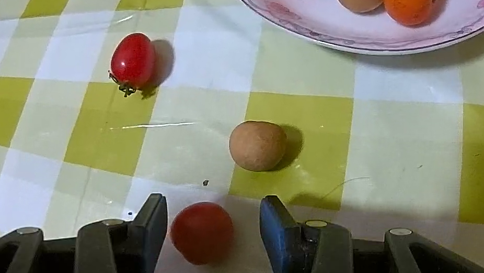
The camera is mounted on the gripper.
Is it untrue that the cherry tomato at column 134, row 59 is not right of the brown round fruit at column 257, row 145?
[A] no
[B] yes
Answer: [A] no
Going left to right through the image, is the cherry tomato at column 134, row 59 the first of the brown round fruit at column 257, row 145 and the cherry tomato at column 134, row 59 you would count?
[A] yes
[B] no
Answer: [A] yes
